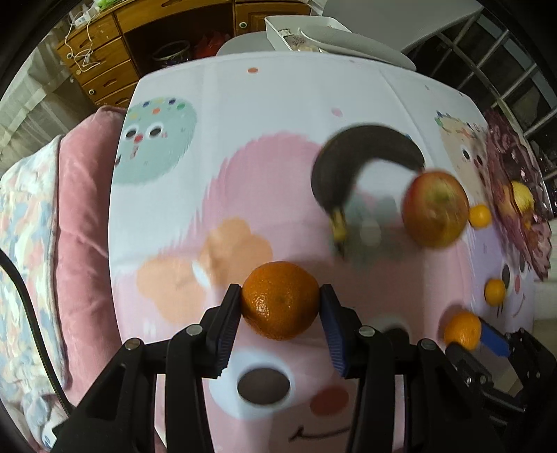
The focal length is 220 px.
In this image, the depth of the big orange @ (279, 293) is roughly 10 centimeters.
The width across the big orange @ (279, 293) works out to 4 centimeters.
